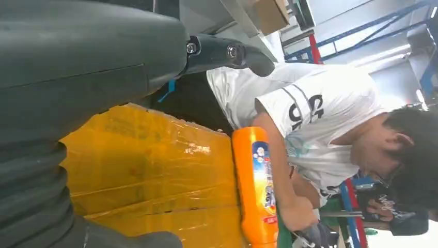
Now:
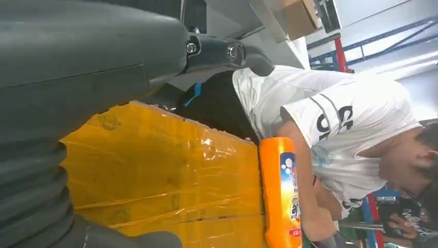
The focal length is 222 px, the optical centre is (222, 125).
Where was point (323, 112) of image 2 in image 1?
[295, 102]
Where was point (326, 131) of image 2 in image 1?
[298, 120]
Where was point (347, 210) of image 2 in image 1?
[325, 198]
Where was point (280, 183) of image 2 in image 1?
[253, 172]
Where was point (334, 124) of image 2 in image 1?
[305, 113]
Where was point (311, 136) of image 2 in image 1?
[284, 125]
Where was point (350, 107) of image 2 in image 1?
[320, 95]
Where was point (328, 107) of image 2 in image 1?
[300, 97]
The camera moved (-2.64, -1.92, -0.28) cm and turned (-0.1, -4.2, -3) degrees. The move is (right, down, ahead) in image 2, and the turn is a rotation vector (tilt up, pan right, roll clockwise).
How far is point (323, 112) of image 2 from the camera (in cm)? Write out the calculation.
In image 1: (295, 102)
Lens distortion: small
Corrected for the turn = (295, 102) rotated by (0.1, 4.2, 3) degrees = (315, 105)
Parallax in x = 315 − 323 = -8 px, too small to triangulate
Depth by eye ≈ 52.6 cm
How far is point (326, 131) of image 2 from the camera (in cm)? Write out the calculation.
In image 1: (298, 120)
Lens distortion: small
Corrected for the turn = (298, 120) rotated by (0.1, 4.2, 3) degrees = (317, 124)
Parallax in x = 317 − 326 = -9 px, too small to triangulate
Depth by eye ≈ 53.2 cm
